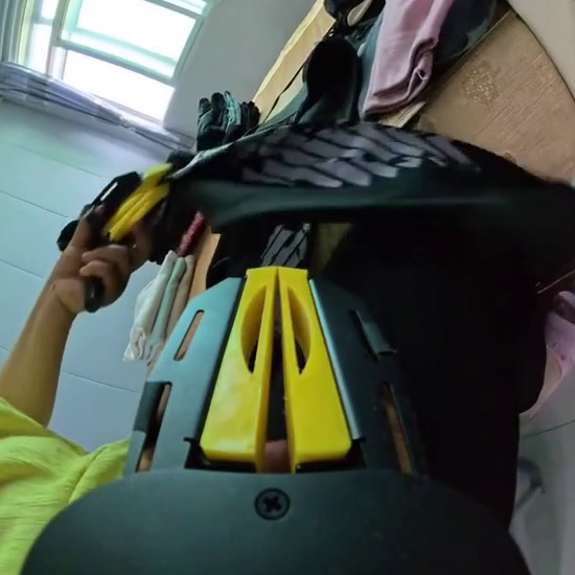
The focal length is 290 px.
Prompt: I need to know if the surface at (108, 424) is closer than 1 metre to the camera.
(1) Yes (2) No
Response: (2)

Prompt: Determine the distance from the surface at (137, 99) to the surface at (108, 424).
(1) 4.35 metres (2) 2.08 metres (3) 3.01 metres
Response: (3)

Prompt: How far does the camera sit from the surface at (262, 47)?
(1) 2.04 metres (2) 3.10 metres
Response: (1)

Prompt: Which object lies further away from the lens, the surface at (208, 74) or the surface at (222, 313)?
(1) the surface at (208, 74) (2) the surface at (222, 313)
Response: (1)

Prompt: what is distance of the surface at (272, 30) to the camera
(1) 0.88 metres (2) 1.91 metres (3) 4.14 metres (4) 0.41 metres
Response: (2)

Prompt: I'm trying to tell which is farther from the camera, the surface at (137, 99) or the surface at (392, 513).
(1) the surface at (137, 99) (2) the surface at (392, 513)
Response: (1)

Prompt: how far between the surface at (392, 513) and the surface at (262, 47)
(1) 2.90 metres (2) 2.03 metres
Response: (1)

